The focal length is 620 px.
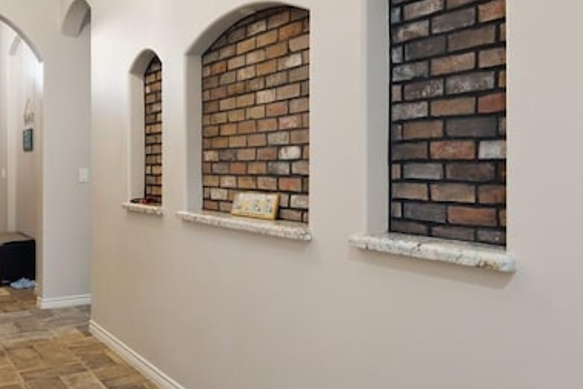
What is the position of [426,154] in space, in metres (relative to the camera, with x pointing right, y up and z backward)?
(0.42, 0.13, -1.95)

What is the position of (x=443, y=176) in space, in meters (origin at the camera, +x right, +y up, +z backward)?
(0.46, 0.06, -1.89)

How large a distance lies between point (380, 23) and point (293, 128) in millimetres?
671

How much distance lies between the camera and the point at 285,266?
2.43m

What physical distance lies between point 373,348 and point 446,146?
0.68 m

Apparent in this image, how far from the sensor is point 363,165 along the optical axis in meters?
2.02

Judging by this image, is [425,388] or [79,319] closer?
[425,388]

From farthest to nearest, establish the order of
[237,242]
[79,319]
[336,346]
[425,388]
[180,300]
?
[79,319]
[180,300]
[237,242]
[336,346]
[425,388]

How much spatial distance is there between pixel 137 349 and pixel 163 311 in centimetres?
54

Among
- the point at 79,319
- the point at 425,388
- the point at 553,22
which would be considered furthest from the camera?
the point at 79,319

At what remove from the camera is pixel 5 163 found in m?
7.80

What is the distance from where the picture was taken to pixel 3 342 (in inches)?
172

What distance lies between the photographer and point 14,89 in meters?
7.57

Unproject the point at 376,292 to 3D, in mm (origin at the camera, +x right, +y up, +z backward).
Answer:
(267, -311, -1994)

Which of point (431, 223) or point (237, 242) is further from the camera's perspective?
point (237, 242)

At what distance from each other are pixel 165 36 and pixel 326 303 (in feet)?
6.09

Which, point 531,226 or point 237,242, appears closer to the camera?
point 531,226

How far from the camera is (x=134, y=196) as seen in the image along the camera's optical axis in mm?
3972

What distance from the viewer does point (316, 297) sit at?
7.42ft

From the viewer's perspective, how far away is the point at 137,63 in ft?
12.5

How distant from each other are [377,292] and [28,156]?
5905 millimetres

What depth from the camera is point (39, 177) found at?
554 centimetres

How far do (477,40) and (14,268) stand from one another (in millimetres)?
5799
